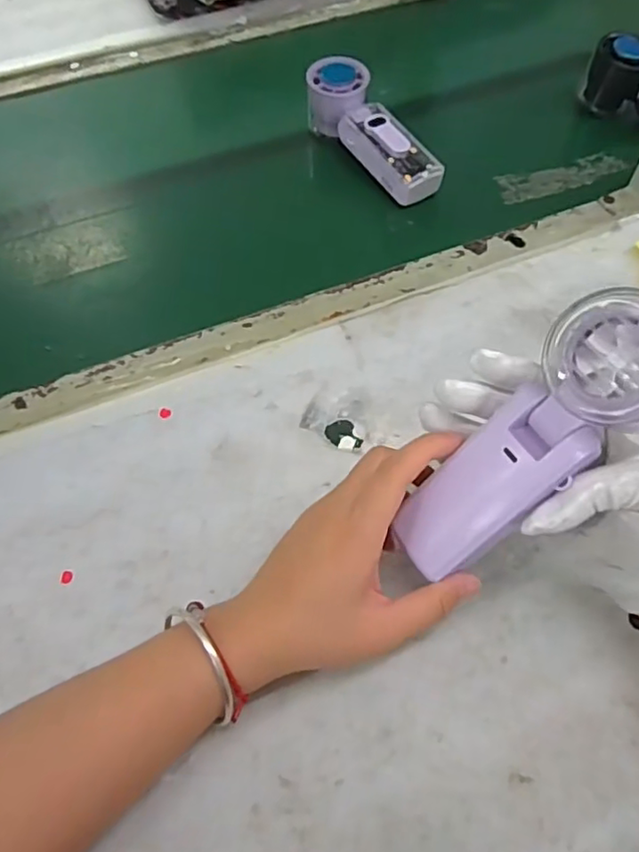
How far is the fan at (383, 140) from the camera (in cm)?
54.9
